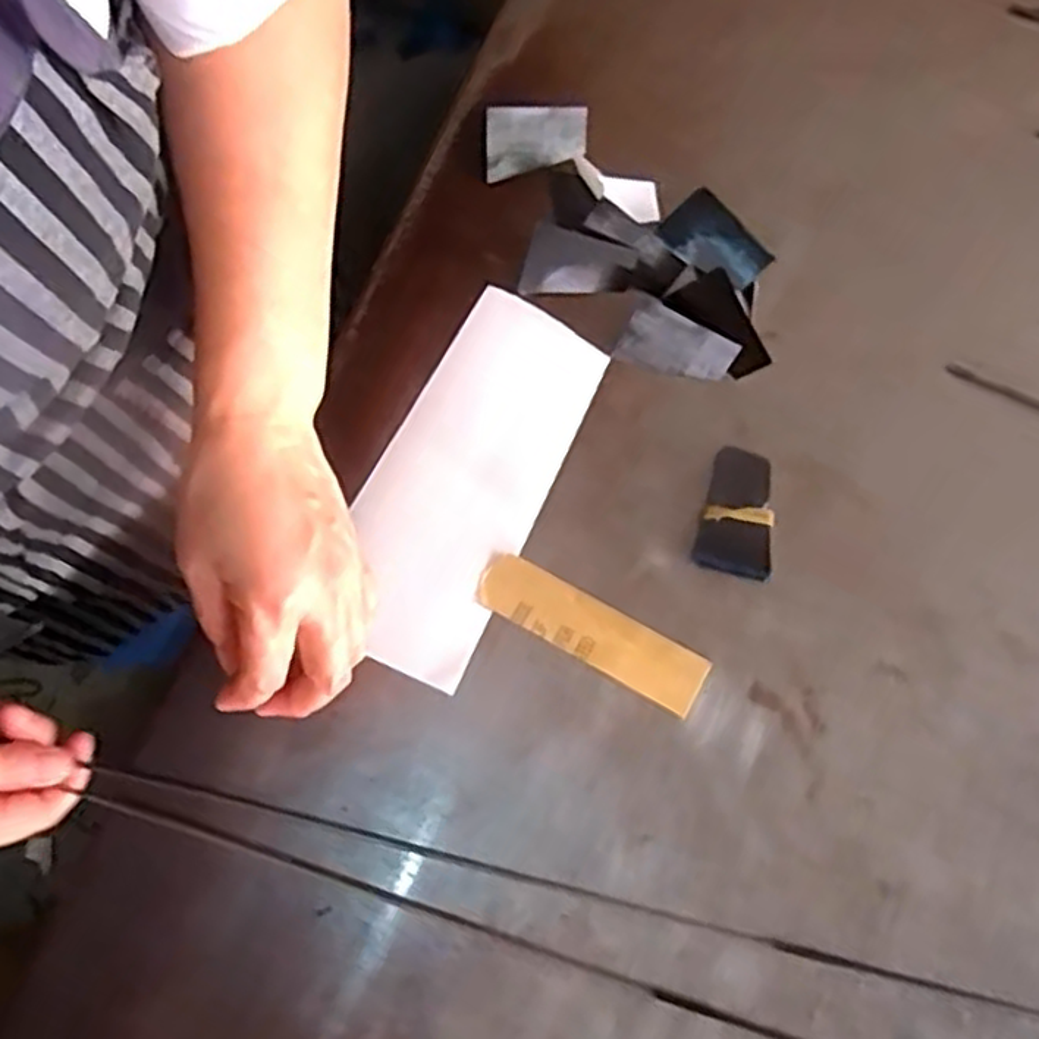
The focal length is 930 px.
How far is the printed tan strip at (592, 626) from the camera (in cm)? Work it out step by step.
Opposite edges: (483, 570), (700, 691)
Real size: about 12.8 cm
Size in pixels = sqrt((700 - 483)^2 + (691 - 570)^2) = 248 px
Distance from the camera = focal length * real size / size in pixels = 930 * 12.8 / 248 = 48.0 cm
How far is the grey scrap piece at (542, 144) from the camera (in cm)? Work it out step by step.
Opposite edges: (484, 144), (586, 144)
Real size: about 6.0 cm
Size in pixels = 586 - 484 = 102 px
Distance from the camera = focal length * real size / size in pixels = 930 * 6.0 / 102 = 54.7 cm
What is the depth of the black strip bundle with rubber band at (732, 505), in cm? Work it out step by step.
Opposite edges: (757, 454), (728, 574)
Real size: about 6.6 cm
Size in pixels = sqrt((757 - 728)^2 + (574 - 454)^2) = 123 px
Distance from the camera = focal length * real size / size in pixels = 930 * 6.6 / 123 = 49.9 cm
